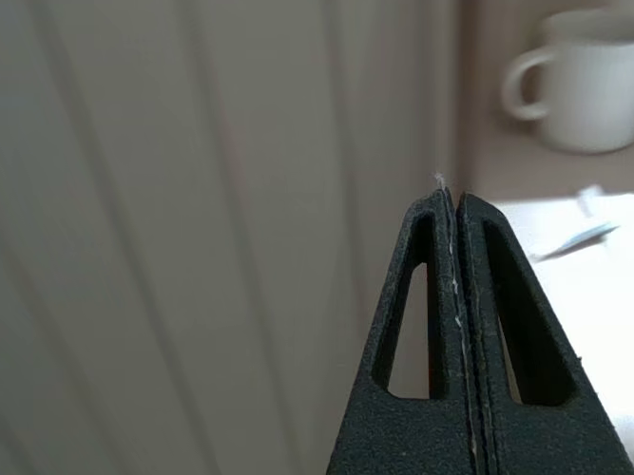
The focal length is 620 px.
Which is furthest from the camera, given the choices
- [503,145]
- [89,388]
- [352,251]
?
[89,388]

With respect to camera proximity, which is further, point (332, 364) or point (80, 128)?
point (332, 364)

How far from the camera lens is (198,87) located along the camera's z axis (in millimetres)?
546

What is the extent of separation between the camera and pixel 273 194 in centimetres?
60.3

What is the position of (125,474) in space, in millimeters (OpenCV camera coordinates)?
(-249, 315, 856)

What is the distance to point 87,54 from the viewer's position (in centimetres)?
53.4

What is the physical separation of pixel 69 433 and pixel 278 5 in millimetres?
591

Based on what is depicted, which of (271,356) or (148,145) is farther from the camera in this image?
(271,356)

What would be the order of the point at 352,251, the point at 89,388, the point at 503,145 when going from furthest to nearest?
the point at 89,388 > the point at 352,251 > the point at 503,145

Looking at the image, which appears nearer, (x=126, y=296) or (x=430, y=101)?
(x=430, y=101)

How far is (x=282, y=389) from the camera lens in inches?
29.81

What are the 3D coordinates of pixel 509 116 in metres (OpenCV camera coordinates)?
(0.173, -0.109, 0.540)

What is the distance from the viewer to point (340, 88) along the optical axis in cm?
53.7

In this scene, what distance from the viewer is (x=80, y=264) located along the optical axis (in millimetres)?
655

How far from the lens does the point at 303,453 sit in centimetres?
83.2

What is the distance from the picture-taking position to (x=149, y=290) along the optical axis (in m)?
0.673

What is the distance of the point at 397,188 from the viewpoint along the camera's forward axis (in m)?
0.591

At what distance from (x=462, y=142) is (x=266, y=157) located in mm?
181

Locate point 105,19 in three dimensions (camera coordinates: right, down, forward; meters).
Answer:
(-0.167, -0.174, 0.518)

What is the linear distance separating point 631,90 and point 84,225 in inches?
20.02

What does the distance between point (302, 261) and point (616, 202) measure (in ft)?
1.066

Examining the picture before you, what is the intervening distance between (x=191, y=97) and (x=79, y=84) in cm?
9.1

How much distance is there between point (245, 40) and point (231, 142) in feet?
0.314
